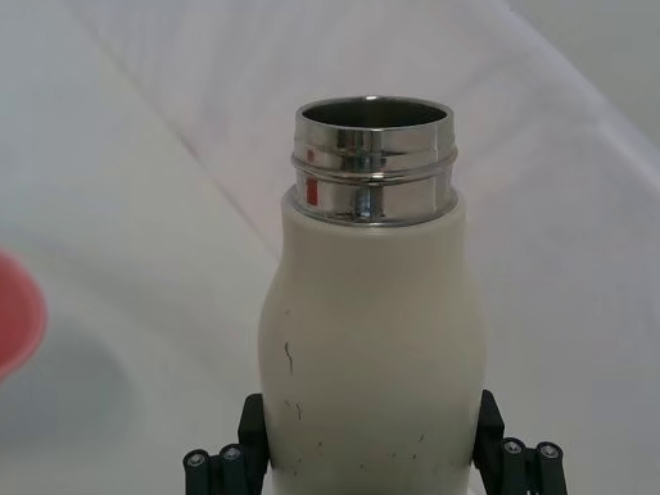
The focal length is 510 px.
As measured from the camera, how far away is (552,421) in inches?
16.11

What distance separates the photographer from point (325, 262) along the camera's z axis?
0.12 meters

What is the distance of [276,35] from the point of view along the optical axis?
1.498 feet

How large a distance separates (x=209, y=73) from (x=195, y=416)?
333mm

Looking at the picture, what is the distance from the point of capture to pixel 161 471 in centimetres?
27.6

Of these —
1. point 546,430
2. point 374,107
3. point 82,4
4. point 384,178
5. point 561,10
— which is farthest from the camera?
point 82,4

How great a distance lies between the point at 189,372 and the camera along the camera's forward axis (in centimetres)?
33.5

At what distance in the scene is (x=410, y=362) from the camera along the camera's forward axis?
0.12 meters

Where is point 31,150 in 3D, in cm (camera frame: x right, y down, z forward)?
(-22.3, -7.3, 38.4)

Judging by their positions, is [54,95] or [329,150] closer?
[329,150]

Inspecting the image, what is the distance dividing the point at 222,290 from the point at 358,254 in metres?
0.32

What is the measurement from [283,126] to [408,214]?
380 mm

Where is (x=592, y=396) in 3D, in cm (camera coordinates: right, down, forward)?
(20.8, 11.9, 39.1)

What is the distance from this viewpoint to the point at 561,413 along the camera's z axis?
405mm

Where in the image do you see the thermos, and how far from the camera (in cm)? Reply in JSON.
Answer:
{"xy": [371, 328], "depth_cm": 11.9}

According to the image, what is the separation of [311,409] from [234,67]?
0.42 m

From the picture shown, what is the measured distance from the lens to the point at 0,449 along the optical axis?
23.5 centimetres

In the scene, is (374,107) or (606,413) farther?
(606,413)
